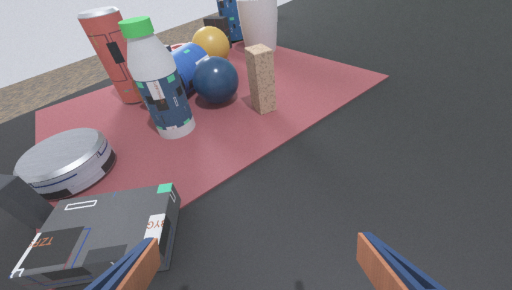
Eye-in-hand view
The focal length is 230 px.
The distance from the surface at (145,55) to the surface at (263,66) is 12.8 cm.
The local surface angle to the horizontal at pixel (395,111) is 0 degrees.
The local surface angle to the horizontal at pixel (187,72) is 73 degrees.
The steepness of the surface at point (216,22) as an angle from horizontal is 89 degrees.
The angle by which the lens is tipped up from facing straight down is 50 degrees.
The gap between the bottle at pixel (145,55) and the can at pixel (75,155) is 5.5 cm.
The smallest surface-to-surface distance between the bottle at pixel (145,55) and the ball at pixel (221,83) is 2.5 cm.
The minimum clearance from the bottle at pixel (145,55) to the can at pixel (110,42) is 9.1 cm.
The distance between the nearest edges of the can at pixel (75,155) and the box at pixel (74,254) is 2.8 cm.
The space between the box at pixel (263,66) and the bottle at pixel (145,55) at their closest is 8.5 cm.
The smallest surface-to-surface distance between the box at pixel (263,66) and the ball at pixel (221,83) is 2.2 cm.
